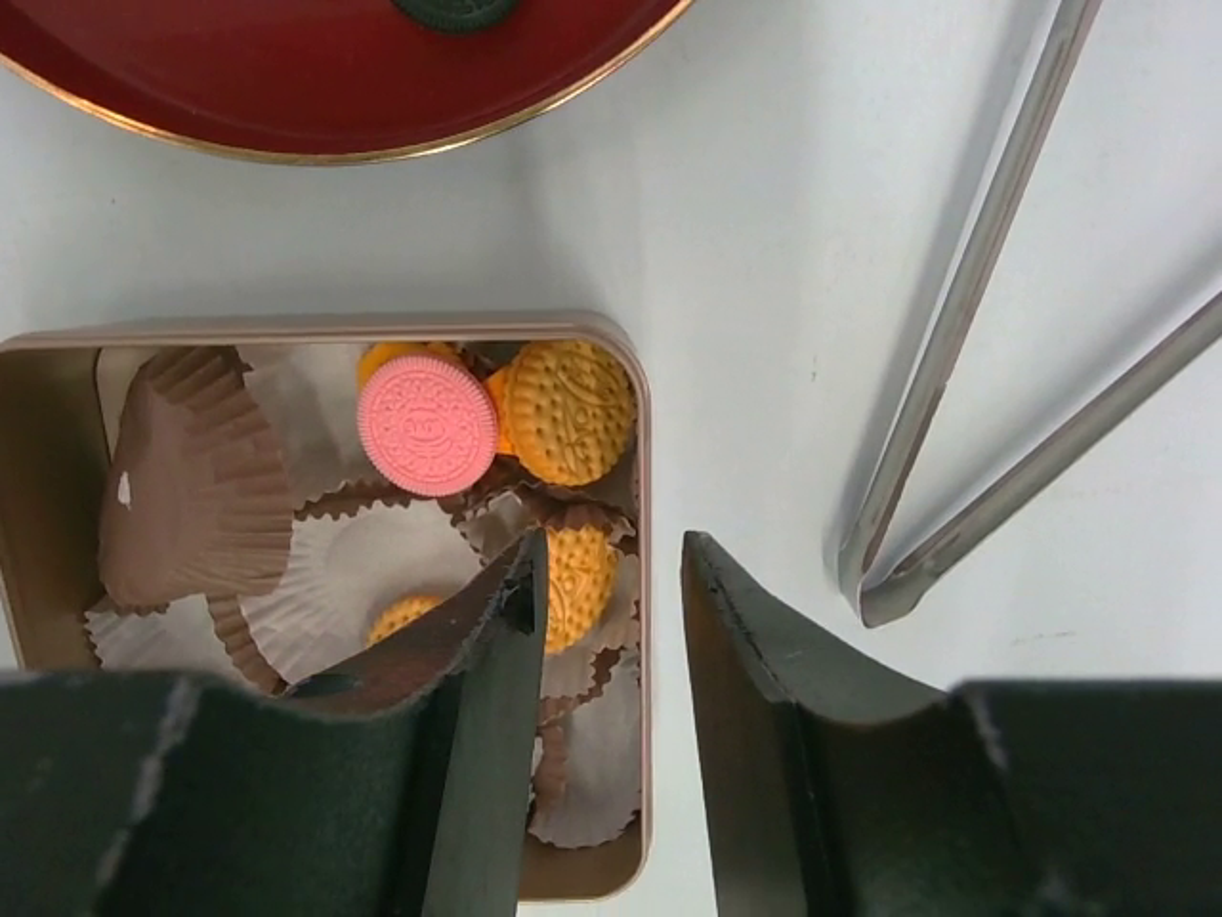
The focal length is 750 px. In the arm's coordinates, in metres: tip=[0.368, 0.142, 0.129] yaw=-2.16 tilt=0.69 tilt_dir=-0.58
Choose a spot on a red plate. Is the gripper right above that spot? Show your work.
Red plate: pixel (287, 81)
Where the gripper would land: (619, 463)
Error right in the picture ≈ -0.099 m
Error up in the picture ≈ 0.116 m
Picture right, in the arm's axes = (cos(yaw), sin(yaw)) = (cos(-2.16), sin(-2.16)) = (-0.556, -0.831)
Picture up, in the arm's axes = (-sin(yaw), cos(yaw)) = (0.831, -0.556)
Move = error right × picture right + error up × picture up = -0.099 × (-0.556, -0.831) + 0.116 × (0.831, -0.556) = (0.151, 0.018) m
New position = tip + move = (0.368, 0.142) + (0.151, 0.018) = (0.519, 0.160) m
Distance to move = √(0.151² + 0.018²) = 0.152 m
Lined up (within 0.02 m)? 0.152 ≥ 0.02, so no
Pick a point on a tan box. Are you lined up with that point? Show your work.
Tan box: pixel (52, 444)
Where the gripper would land: (619, 463)
Error right in the picture ≈ -0.173 m
Error up in the picture ≈ 0.008 m
Picture right, in the arm's axes = (cos(yaw), sin(yaw)) = (cos(-2.16), sin(-2.16)) = (-0.556, -0.831)
Picture up, in the arm's axes = (-sin(yaw), cos(yaw)) = (0.831, -0.556)
Move = error right × picture right + error up × picture up = -0.173 × (-0.556, -0.831) + 0.008 × (0.831, -0.556) = (0.103, 0.139) m
New position = tip + move = (0.368, 0.142) + (0.103, 0.139) = (0.471, 0.281) m
Distance to move = √(0.103² + 0.139²) = 0.173 m
Lined up (within 0.02 m)? 0.173 ≥ 0.02, so no
